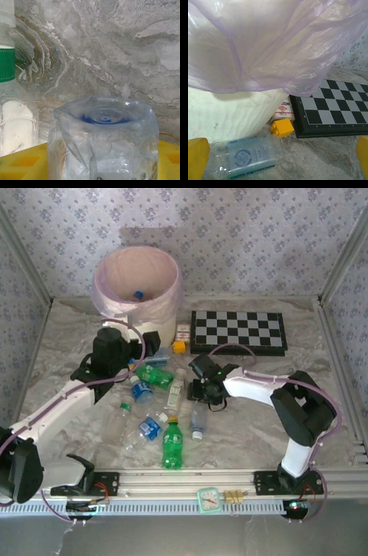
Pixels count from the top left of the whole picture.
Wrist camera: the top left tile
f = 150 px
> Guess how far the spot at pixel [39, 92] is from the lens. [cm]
11.3
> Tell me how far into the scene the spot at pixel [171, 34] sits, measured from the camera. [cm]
7.4
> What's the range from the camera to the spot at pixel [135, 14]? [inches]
3.1
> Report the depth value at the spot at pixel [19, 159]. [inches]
2.8
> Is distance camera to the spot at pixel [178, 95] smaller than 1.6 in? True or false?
false
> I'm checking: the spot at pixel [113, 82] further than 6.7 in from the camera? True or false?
false
